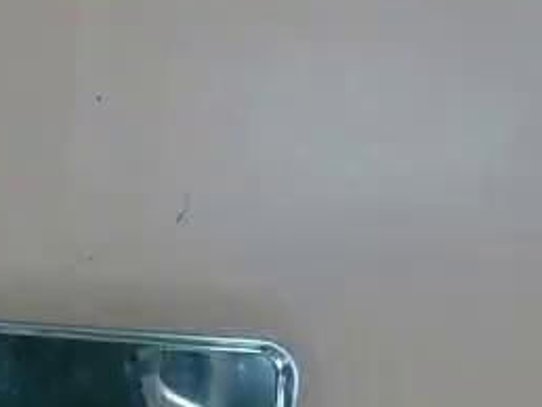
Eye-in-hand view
Estimate the camera's range to the point at column 496, row 397. Use a full sentence. -> The camera is separated from the point at column 496, row 397 by 58.6 centimetres.
Measure how far the point at column 496, row 397 and the point at column 40, row 282 are from each other. Use a full sentence. -> A string stretched from the point at column 496, row 397 to the point at column 40, row 282 would measure 33.6 centimetres.
Where along the depth axis is the point at column 427, row 338, counting from the camera? Use a full sentence. -> From the lens, the point at column 427, row 338 is about 58.3 centimetres away.
I want to know how far the point at column 360, row 303 is from the camera. Use a full sentence. -> In camera coordinates, the point at column 360, row 303 has a depth of 58.1 centimetres.
